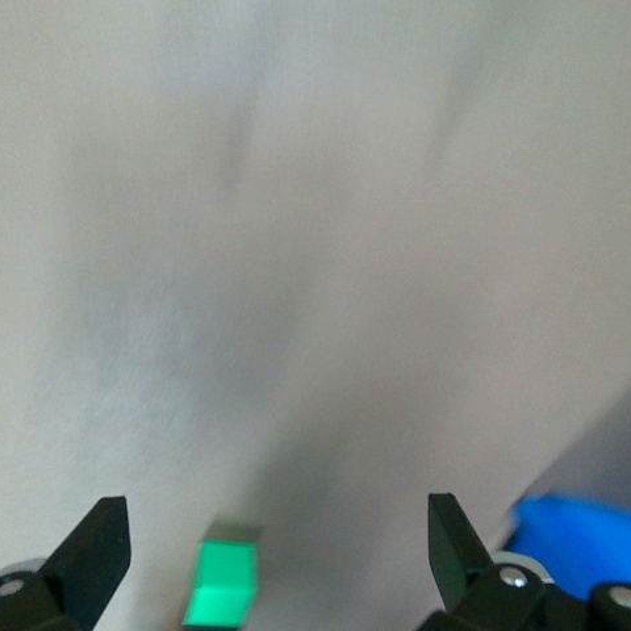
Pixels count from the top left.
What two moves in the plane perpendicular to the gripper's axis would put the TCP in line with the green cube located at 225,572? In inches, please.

To center the green cube located at 225,572 on the tool axis, the gripper moves 1.8 in left and 5.1 in down.

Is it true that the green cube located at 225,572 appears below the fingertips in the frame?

Yes.

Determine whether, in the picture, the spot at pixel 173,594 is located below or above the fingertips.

In the picture, the spot at pixel 173,594 is below the fingertips.

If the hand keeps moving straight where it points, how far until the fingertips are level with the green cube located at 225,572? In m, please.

The green cube located at 225,572 lies ahead of the gripper tips, along the gripper axis, by 0.160 m.

